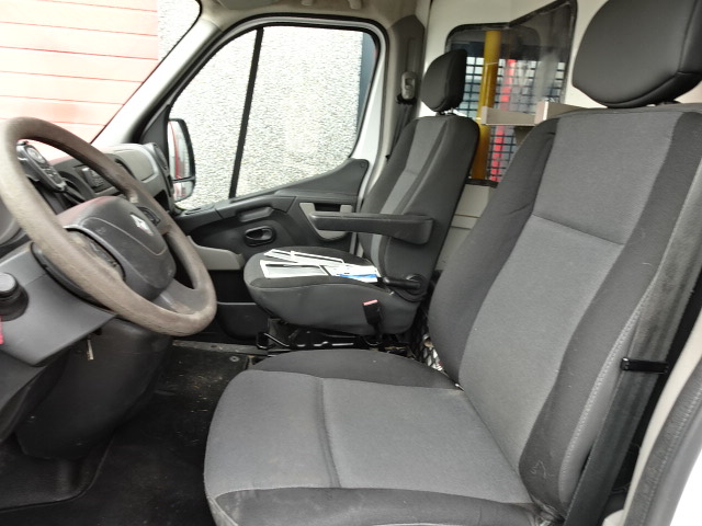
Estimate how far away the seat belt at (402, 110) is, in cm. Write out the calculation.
Edge pixels: (404, 72), (389, 157)
Real size ≈ 37.0 cm
Apparent size = √((404 − 389)² + (157 − 72)²) = 86 px
Focal length ≈ 490 px
Depth = focal length × real size ÷ apparent size = 490 × 37.0 ÷ 86 = 210.8 cm
